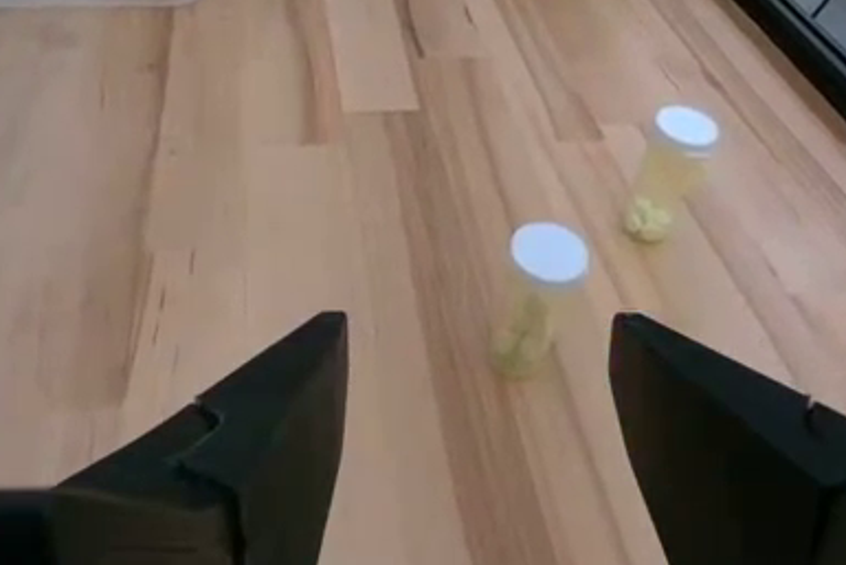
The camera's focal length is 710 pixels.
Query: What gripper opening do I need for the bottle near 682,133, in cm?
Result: 2.4 centimetres
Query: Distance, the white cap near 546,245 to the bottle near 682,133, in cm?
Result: 9.5 centimetres
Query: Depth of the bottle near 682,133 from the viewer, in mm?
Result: 293 millimetres
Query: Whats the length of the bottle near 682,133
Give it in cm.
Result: 6.5 centimetres
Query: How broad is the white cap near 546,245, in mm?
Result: 25 millimetres
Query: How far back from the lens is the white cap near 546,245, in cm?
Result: 24.0 centimetres
